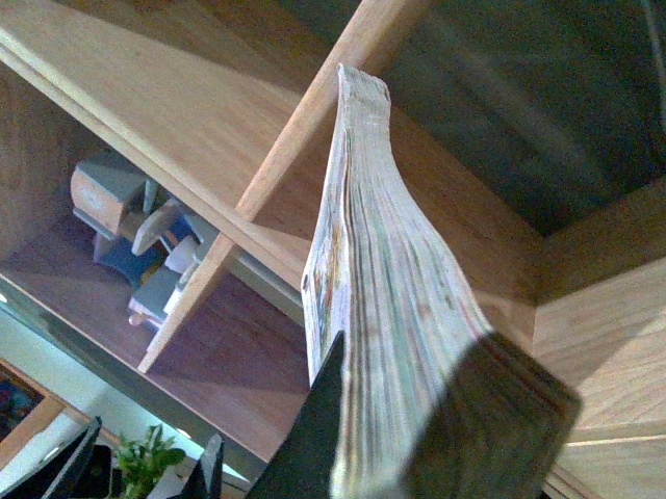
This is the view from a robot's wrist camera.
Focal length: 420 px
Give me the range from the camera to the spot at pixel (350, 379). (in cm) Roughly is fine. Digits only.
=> 7
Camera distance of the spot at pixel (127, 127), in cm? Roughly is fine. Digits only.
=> 34
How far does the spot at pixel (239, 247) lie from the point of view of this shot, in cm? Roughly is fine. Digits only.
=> 41
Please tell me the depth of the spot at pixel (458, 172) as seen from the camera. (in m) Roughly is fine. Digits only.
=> 0.56
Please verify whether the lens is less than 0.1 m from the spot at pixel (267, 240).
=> No.
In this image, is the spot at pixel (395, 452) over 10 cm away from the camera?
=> No.
